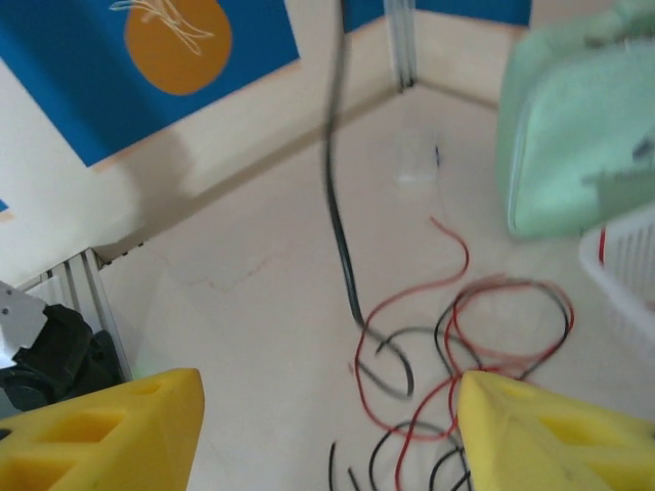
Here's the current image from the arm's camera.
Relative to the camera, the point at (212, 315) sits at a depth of 53.4 cm.
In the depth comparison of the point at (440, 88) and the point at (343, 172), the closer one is the point at (343, 172).
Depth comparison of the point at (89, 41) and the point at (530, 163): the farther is the point at (89, 41).
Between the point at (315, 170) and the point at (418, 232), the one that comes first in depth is the point at (418, 232).
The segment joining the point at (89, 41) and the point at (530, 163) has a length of 59.0 cm.
